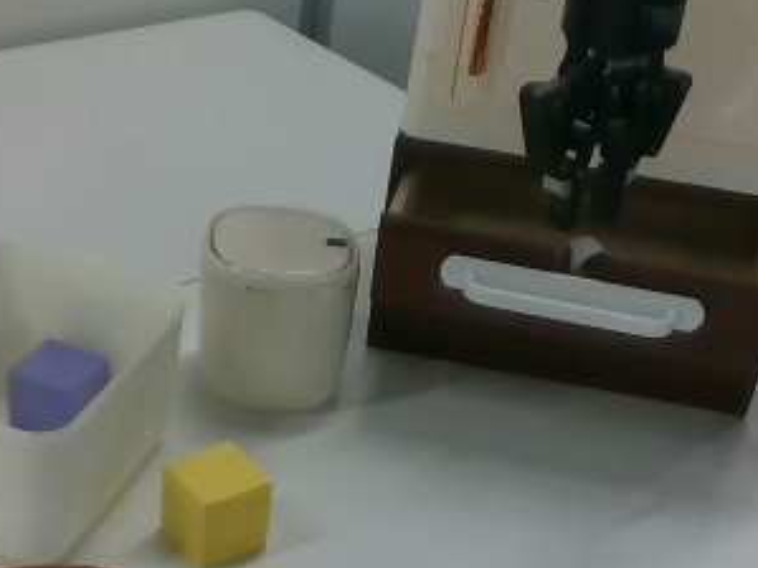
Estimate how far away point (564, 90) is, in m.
0.97
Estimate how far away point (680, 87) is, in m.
1.03
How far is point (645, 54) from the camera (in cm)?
95.6
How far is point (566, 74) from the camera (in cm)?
97.5
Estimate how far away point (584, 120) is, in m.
0.99
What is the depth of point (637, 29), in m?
0.95
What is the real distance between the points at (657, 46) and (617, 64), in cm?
3.2
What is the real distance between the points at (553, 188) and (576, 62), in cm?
8.8
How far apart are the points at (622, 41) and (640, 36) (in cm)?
1.1
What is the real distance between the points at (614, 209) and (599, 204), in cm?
1.4
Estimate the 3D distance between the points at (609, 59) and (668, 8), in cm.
4.8
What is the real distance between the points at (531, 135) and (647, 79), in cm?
8.4
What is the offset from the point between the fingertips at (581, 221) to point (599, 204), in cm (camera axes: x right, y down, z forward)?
1.4, -1.3, 1.0
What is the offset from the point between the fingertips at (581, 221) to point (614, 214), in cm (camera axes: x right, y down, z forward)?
2.2, -0.5, 0.1
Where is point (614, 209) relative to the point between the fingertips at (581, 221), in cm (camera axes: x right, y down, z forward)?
2.2, -0.9, 0.0
